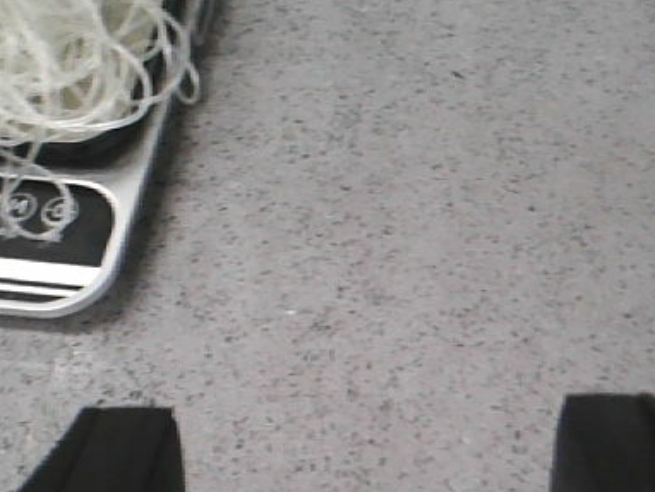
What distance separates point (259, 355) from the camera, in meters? about 0.283 m
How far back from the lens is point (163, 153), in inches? about 13.1 in
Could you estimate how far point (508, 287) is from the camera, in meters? about 0.298 m
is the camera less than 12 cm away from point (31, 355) nope
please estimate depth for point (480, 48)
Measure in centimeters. about 37.0 cm
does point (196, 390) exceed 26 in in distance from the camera nope
